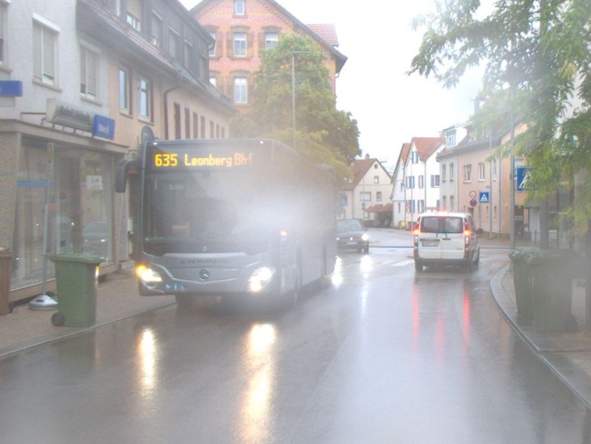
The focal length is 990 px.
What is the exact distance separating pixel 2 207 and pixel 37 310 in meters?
1.81

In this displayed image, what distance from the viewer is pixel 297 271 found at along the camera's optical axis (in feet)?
64.6

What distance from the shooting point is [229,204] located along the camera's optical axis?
17.5 metres

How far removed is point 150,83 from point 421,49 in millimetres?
21091

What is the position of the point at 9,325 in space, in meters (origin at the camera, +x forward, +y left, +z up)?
(15.45, 4.30, -1.49)

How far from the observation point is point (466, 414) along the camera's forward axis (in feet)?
26.7

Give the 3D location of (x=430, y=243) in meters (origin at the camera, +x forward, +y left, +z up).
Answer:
(30.96, -4.26, -0.64)

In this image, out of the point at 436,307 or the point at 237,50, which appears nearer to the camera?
the point at 436,307

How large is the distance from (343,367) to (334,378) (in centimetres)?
105

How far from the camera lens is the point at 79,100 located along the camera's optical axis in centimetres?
2440

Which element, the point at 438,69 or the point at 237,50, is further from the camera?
the point at 237,50

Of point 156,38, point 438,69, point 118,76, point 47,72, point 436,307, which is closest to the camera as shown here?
point 438,69

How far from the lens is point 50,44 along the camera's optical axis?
22565mm

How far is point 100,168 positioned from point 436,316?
11.5m

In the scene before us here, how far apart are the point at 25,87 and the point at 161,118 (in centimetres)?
1353

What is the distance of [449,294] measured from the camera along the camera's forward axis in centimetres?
3084

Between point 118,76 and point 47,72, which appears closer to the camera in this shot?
point 47,72

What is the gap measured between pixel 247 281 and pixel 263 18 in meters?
53.9

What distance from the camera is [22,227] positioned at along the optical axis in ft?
67.1

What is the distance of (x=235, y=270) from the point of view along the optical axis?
681 inches

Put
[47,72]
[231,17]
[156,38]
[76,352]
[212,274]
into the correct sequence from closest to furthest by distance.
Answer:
[76,352], [212,274], [47,72], [156,38], [231,17]

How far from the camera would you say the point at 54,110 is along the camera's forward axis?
19.6 m

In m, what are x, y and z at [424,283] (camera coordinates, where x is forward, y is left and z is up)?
(31.04, -4.06, -1.85)
